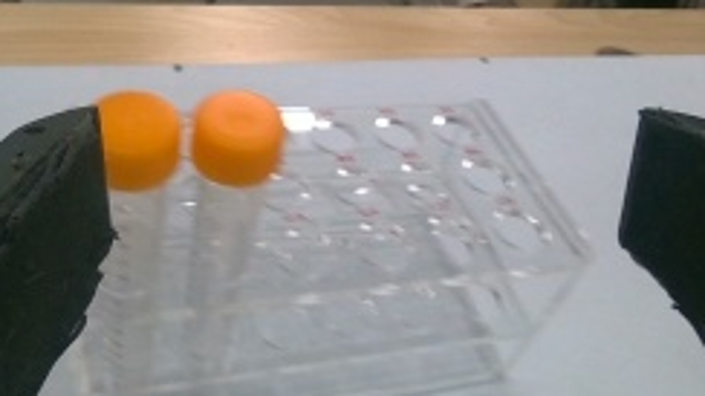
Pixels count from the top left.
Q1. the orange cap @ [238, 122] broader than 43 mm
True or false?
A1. false

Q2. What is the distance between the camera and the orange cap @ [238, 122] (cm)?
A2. 13.6

